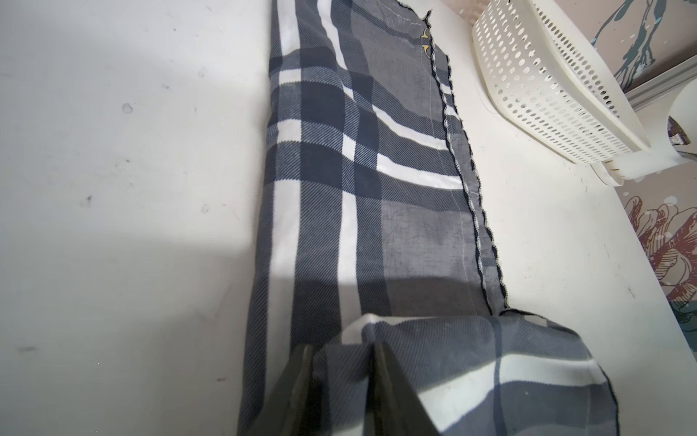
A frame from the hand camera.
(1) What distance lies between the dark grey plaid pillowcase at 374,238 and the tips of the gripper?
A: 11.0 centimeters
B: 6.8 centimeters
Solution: B: 6.8 centimeters
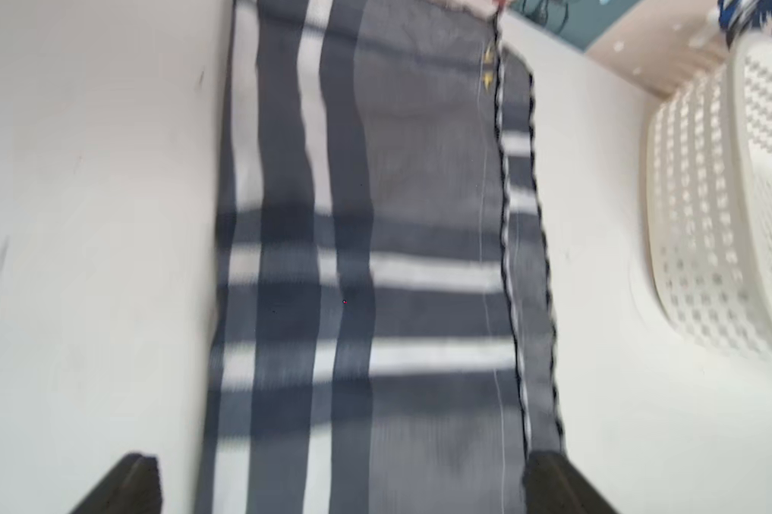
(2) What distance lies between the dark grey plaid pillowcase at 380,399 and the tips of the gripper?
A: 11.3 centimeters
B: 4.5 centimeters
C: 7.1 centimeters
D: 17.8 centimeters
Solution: D: 17.8 centimeters
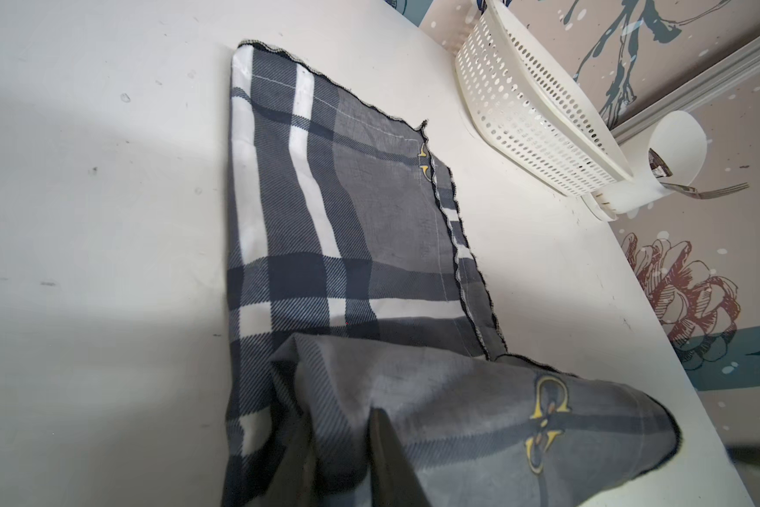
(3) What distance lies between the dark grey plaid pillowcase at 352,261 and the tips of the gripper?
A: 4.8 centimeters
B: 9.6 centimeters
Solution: B: 9.6 centimeters
